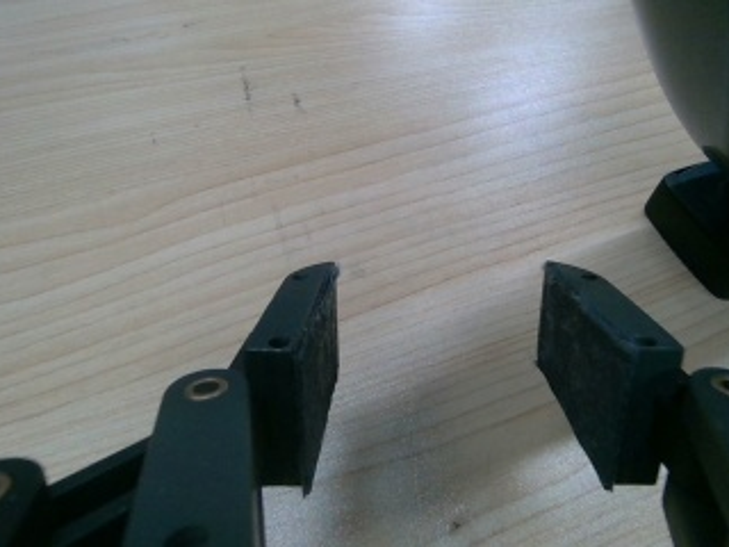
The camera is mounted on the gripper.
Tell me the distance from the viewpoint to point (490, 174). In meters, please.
0.191
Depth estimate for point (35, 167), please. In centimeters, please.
21.1
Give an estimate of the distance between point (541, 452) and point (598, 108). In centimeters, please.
15.6
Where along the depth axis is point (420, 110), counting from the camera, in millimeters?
218
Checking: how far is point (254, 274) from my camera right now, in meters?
0.170
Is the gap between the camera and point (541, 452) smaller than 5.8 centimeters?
No.
